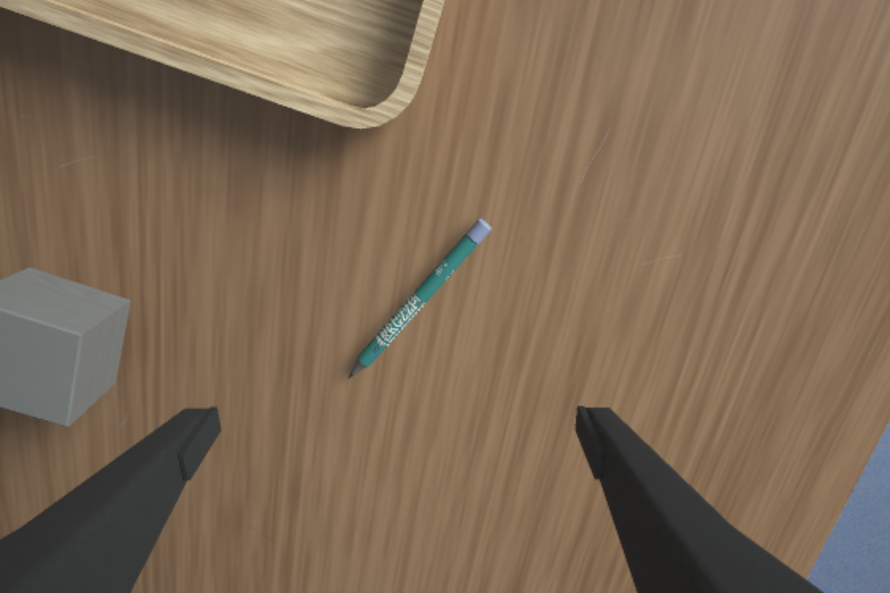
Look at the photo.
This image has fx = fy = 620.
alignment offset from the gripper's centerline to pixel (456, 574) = 0.02 metres right, 0.18 metres down.
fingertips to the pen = 0.13 metres.
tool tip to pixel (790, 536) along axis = 0.14 metres.
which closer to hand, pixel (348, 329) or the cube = Pixel (348, 329).
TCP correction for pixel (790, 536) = 0.21 metres right, 0.16 metres down.
